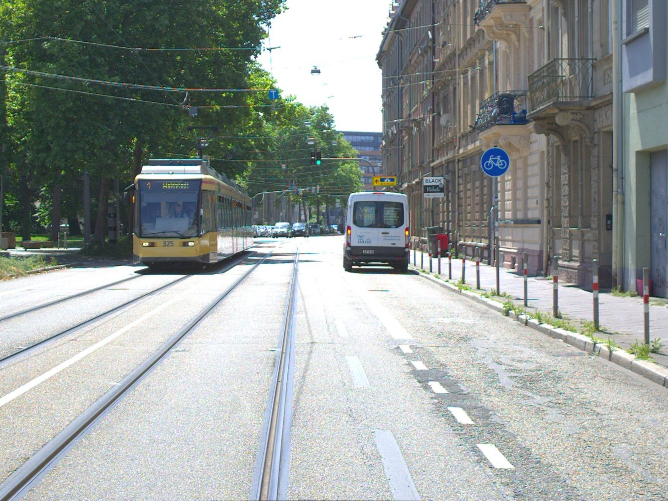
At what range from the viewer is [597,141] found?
109ft

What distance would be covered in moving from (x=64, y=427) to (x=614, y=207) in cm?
2215

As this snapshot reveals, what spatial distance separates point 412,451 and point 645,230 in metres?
19.3

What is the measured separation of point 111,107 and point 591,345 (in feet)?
132

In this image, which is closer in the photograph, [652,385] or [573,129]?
[652,385]

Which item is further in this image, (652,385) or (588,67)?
(588,67)

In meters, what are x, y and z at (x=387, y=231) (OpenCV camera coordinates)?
(1.67, -0.60, 44.73)

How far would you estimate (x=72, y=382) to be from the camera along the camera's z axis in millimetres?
13596

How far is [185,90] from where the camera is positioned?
60.4m

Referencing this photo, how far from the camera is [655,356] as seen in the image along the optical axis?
51.3 ft

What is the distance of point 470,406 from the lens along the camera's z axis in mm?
12464

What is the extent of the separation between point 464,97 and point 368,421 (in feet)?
169

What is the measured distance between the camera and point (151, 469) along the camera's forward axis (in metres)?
8.98

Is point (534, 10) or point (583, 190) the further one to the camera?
point (534, 10)

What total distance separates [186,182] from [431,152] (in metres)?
36.5

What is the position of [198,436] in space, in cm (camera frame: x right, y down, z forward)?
(-98, 134, 1038)

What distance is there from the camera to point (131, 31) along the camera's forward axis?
61.0m

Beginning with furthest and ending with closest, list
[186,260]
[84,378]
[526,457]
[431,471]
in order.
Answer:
[186,260]
[84,378]
[526,457]
[431,471]

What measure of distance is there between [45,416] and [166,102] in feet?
158

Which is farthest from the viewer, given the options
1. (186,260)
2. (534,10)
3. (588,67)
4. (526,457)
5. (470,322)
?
(186,260)

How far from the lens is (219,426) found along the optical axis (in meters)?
10.9

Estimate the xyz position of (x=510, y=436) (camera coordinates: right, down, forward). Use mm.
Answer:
(1316, 1378, 10697)

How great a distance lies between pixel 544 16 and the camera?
40.3 metres
